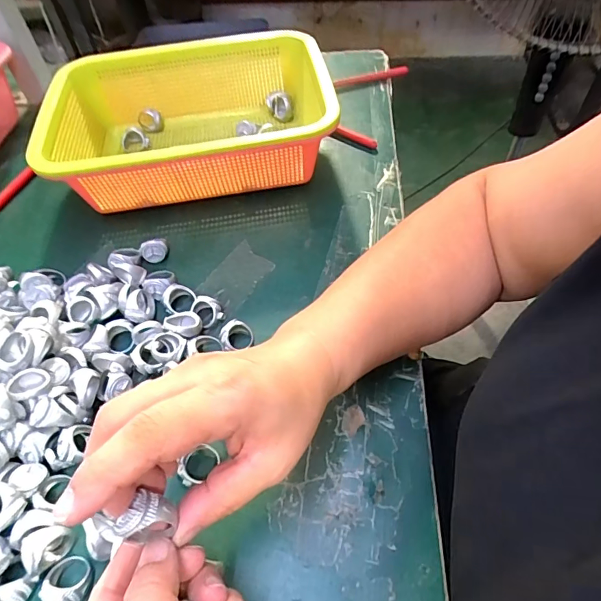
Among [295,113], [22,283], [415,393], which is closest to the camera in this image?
[415,393]

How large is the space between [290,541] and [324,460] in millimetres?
50

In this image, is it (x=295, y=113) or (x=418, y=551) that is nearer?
(x=418, y=551)

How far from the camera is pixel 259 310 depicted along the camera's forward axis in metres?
0.348

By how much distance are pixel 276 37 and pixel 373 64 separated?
16.0 cm

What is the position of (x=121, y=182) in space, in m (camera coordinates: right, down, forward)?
(-0.158, -0.104, 0.384)

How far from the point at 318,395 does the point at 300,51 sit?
0.357 m

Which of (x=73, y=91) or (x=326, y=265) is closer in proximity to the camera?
(x=326, y=265)

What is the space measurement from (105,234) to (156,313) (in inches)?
4.45

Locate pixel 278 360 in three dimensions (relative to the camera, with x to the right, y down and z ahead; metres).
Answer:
(-0.011, 0.030, 0.216)

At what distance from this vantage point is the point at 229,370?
0.189 meters

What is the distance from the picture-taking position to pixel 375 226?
398mm

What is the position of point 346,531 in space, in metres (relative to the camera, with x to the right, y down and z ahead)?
(0.026, 0.134, 0.252)

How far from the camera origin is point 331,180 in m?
0.442

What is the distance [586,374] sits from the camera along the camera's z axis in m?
0.172

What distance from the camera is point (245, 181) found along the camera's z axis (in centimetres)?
40.7

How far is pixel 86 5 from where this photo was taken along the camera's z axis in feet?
4.634

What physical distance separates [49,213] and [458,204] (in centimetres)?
38.0

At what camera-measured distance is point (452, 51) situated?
2.292m

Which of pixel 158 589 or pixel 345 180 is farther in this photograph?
pixel 345 180

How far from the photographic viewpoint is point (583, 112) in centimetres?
144.8

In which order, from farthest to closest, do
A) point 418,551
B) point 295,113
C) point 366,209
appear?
point 295,113 > point 366,209 > point 418,551

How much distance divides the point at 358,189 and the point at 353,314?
209 millimetres
